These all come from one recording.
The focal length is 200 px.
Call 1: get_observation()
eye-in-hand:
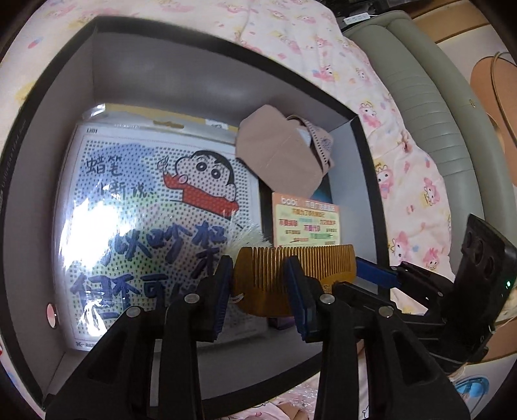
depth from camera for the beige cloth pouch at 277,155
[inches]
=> About 7.2 inches.
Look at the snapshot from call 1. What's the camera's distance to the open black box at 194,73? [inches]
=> About 5.2 inches.
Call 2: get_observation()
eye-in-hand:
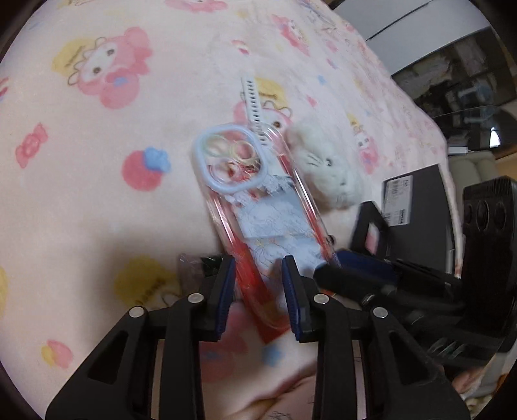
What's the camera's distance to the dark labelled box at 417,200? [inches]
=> About 8.4 inches.
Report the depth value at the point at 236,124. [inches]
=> About 5.6 inches.
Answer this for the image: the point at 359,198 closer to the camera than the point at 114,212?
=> No.
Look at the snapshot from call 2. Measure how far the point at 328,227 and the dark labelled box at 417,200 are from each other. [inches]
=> About 6.4 inches.
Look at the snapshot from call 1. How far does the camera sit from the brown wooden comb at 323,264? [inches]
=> About 5.5 inches.
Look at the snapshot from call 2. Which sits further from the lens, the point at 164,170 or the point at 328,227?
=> The point at 328,227.
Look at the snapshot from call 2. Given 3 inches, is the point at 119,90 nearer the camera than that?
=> No.
